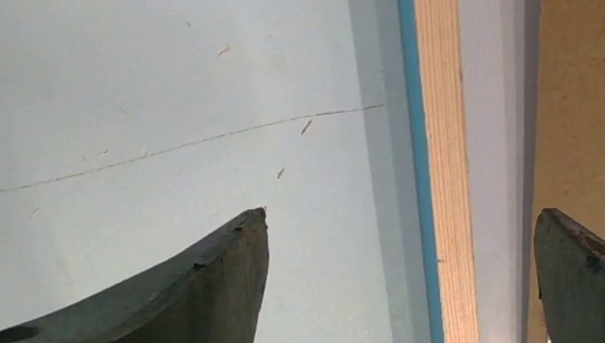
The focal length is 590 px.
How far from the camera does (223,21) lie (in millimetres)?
195

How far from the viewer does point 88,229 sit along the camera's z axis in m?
0.219

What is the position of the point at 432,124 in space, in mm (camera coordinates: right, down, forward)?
(48, -17, 212)

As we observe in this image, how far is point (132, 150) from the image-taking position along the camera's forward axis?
20.9 centimetres

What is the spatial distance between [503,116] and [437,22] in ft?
0.150

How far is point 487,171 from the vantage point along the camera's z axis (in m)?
0.222

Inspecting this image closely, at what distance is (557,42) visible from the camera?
0.666 ft

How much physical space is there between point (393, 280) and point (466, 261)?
3.1 centimetres

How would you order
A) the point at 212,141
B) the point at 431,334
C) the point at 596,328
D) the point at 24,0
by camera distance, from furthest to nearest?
the point at 431,334 → the point at 212,141 → the point at 24,0 → the point at 596,328

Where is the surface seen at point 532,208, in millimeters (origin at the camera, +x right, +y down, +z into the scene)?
(94, 15, 230)

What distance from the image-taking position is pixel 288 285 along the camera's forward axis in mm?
235

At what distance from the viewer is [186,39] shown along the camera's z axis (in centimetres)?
19.6

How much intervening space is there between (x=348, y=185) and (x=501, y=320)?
0.318ft

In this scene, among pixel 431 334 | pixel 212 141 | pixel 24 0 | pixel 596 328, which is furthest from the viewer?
pixel 431 334

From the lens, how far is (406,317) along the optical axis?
0.246m

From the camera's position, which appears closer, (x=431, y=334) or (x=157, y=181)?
(x=157, y=181)

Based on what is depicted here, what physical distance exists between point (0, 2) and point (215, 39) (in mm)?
61

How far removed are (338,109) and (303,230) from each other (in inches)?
1.92

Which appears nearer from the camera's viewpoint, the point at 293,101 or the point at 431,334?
the point at 293,101

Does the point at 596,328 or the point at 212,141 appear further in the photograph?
the point at 212,141

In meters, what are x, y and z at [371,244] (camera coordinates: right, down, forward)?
(0.028, 0.028, 0.231)

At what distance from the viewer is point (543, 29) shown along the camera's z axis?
0.201 metres

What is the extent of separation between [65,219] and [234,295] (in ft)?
0.374
